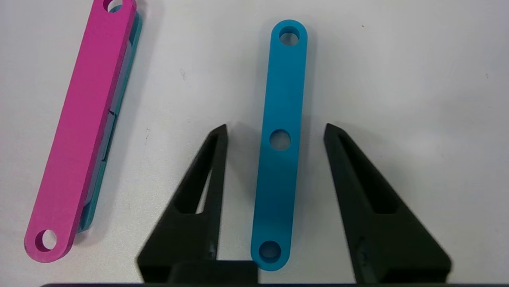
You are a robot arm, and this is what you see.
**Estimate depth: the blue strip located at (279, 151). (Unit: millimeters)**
113

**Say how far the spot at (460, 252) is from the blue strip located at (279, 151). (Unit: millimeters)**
93

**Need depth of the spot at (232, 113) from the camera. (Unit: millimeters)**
123

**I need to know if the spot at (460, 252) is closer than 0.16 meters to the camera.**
Yes.

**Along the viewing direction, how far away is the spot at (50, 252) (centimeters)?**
10.8

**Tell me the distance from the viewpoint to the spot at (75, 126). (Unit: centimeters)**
11.2

